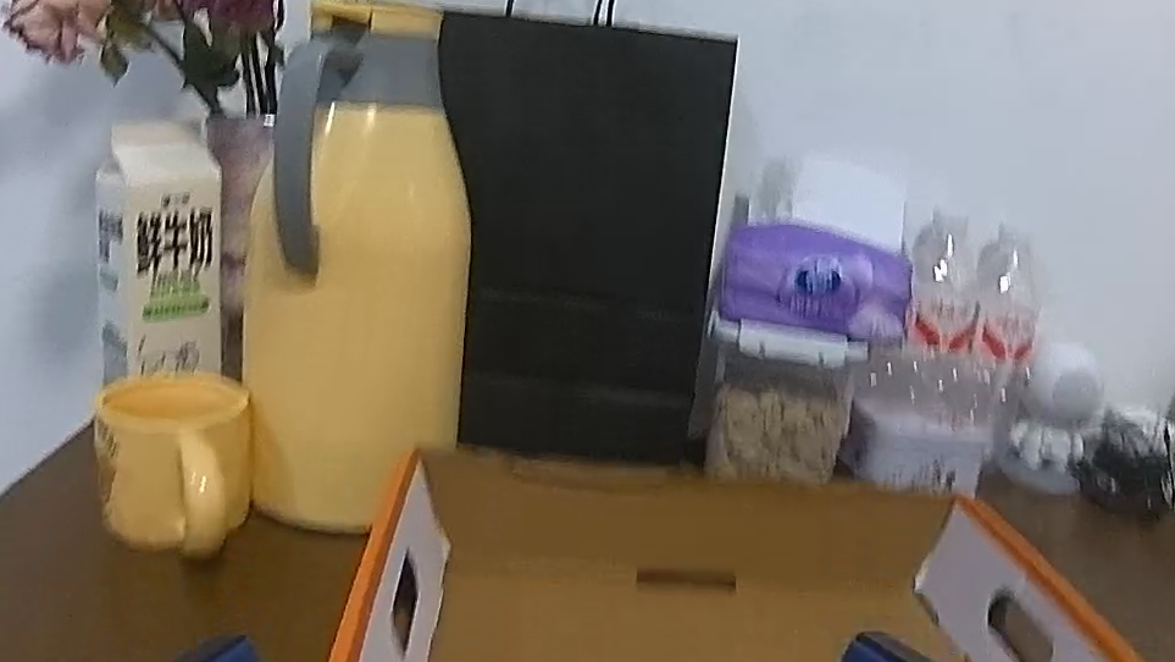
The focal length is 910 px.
To drag the yellow thermos jug away from the yellow mug, should I pull it leftward in the picture? Answer: No.
To get the yellow thermos jug sliding toward the yellow mug, which side of it do I hit, left or right, camera view? Answer: Right.
Measuring distance in pixels from the image's bottom edge, which of the yellow mug or the yellow thermos jug is farther? Answer: The yellow thermos jug.
